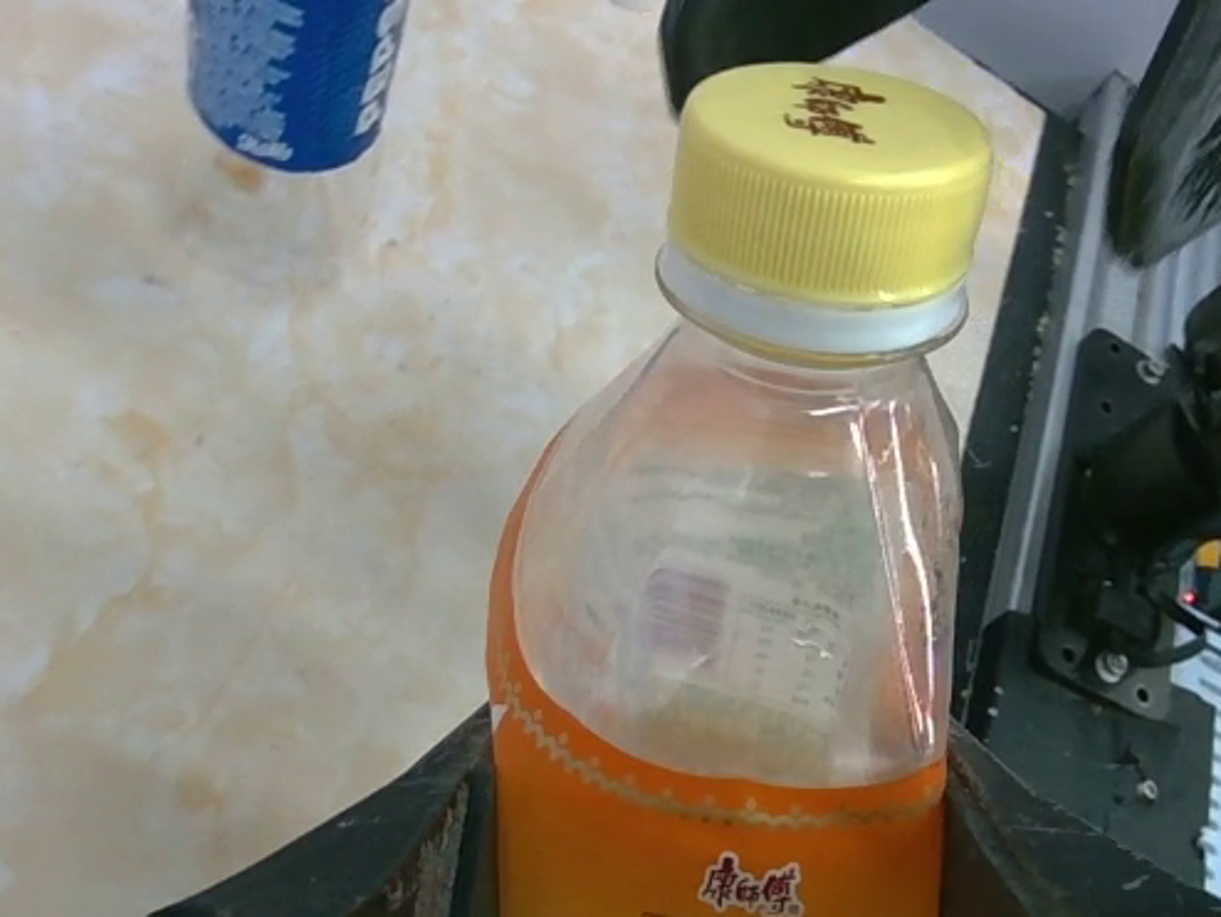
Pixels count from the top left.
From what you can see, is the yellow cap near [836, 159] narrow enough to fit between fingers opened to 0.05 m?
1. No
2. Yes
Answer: 2
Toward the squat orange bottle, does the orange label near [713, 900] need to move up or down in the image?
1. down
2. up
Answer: 2
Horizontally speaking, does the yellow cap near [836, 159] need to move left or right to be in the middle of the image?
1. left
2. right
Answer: 1
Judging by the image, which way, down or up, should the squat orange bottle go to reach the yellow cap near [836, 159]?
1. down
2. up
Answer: 2
